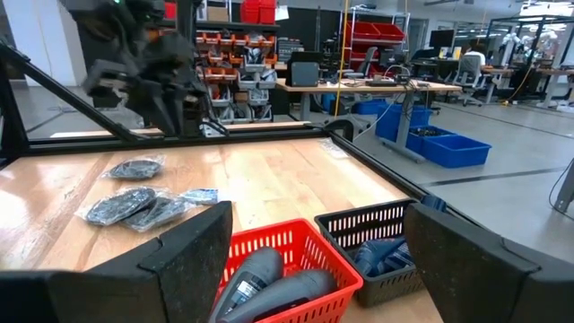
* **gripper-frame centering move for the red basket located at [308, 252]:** 0.011 metres right / 0.148 metres down
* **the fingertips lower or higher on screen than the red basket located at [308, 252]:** higher
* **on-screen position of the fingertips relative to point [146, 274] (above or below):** above
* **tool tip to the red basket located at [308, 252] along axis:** 0.166 metres
